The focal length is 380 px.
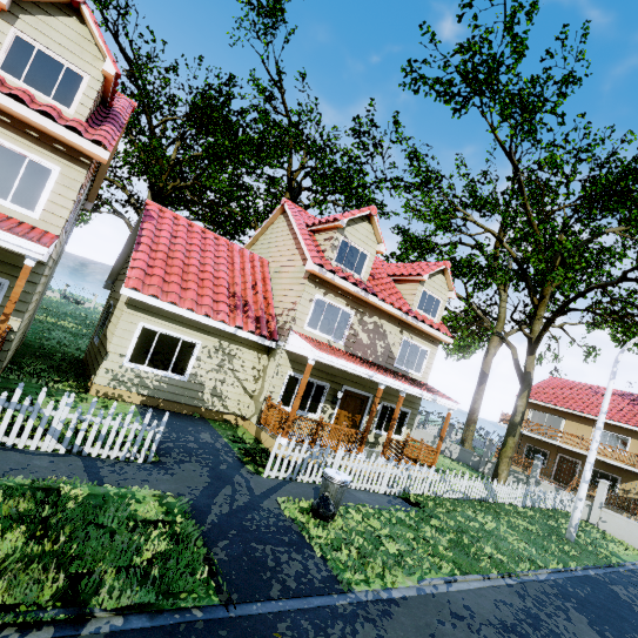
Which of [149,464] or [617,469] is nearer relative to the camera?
[149,464]

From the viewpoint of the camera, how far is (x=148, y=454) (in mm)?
8321

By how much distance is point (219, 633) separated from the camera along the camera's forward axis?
425 cm

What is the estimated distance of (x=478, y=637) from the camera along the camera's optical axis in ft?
19.2

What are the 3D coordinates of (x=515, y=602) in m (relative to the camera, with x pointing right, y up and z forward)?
(4.06, -5.86, 7.54)

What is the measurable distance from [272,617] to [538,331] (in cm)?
2217

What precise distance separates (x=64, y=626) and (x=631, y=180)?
22954 mm

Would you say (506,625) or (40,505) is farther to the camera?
(506,625)

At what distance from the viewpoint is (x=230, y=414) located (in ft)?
44.2

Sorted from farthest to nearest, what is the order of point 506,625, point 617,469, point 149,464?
point 617,469 > point 149,464 > point 506,625

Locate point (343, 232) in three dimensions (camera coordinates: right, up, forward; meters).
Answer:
(0.95, 3.28, 14.30)

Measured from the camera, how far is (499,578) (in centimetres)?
853

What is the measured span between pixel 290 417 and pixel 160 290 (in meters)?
5.53

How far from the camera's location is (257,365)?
13.9 meters

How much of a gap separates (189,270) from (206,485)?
7570 mm

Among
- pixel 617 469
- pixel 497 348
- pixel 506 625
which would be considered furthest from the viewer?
pixel 497 348

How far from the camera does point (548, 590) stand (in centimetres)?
876

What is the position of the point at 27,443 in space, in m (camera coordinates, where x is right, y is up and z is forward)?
(-5.20, -2.23, 6.80)

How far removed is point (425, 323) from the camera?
17.3 metres

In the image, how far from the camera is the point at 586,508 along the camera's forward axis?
1979cm

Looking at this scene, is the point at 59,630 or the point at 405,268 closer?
the point at 59,630

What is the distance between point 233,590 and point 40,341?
16.4 m

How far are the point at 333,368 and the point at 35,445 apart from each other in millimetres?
9625
